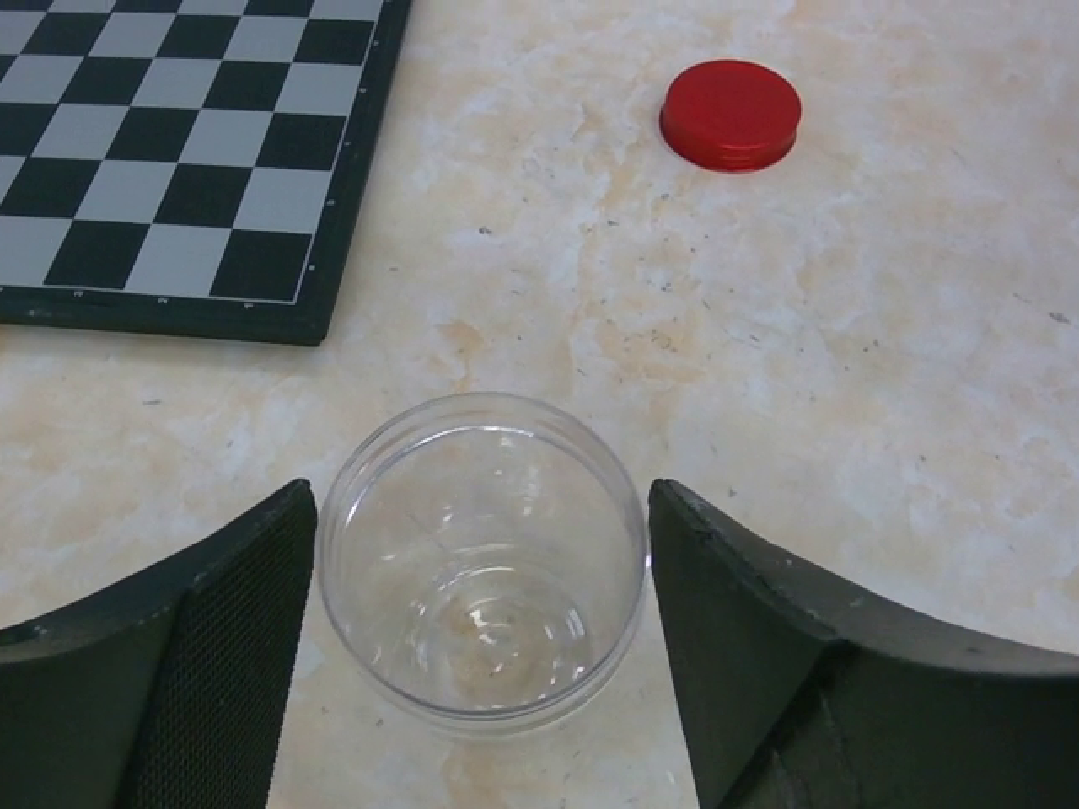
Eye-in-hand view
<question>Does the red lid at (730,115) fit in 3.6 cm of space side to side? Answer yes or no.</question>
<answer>No.</answer>
